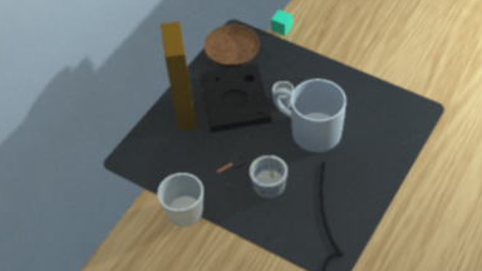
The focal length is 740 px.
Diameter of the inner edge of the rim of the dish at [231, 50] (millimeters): 95 millimetres
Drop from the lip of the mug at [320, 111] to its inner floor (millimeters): 77 millimetres
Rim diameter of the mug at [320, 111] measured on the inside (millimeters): 80 millimetres
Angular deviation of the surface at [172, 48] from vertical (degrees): 89 deg
